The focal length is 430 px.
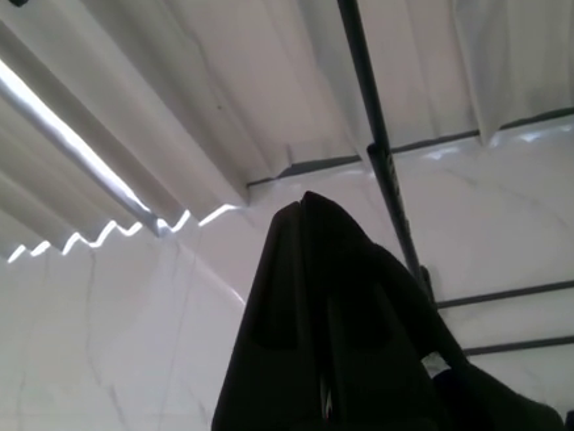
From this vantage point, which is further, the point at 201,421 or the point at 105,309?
the point at 105,309

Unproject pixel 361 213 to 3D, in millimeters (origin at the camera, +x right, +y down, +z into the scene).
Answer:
(257, -6, 1500)

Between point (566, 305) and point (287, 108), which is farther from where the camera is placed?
point (287, 108)

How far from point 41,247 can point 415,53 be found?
6.010 ft

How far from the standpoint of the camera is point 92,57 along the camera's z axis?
1.165m

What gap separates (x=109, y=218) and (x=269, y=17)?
42.73 inches

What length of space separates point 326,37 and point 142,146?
0.682 metres

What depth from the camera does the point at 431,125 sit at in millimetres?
1532

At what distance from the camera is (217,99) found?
55.61 inches

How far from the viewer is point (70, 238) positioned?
1.935 metres

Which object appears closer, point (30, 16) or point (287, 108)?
point (30, 16)

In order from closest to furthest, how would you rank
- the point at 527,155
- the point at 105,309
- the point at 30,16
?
the point at 30,16 → the point at 527,155 → the point at 105,309

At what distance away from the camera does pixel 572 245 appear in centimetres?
119.5

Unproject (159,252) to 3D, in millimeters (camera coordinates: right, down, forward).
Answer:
(-521, 153, 1724)

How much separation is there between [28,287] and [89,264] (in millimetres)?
344

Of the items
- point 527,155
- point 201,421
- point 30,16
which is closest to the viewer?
point 30,16

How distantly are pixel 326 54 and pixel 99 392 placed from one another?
4.385 ft

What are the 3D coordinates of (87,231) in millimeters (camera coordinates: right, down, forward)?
(-894, 74, 1874)

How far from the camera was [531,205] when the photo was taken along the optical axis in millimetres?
1307

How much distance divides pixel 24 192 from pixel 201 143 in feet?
2.630

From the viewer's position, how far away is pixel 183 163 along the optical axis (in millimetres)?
1536

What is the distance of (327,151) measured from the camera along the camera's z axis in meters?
1.665

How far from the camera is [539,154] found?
1398mm
